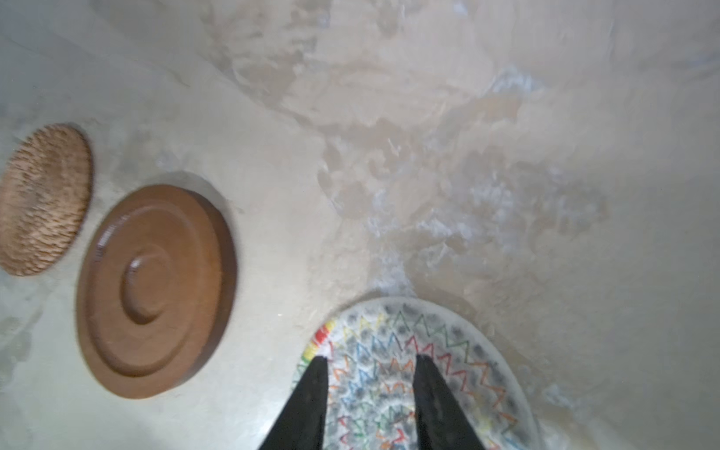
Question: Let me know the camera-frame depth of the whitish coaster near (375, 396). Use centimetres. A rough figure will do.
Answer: 13

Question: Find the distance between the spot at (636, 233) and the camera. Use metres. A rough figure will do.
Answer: 0.11

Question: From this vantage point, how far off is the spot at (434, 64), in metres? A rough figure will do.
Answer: 0.14

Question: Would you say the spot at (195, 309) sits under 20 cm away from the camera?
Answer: yes

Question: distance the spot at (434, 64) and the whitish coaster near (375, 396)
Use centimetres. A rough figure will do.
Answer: 15

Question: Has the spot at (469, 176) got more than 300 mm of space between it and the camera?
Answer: no

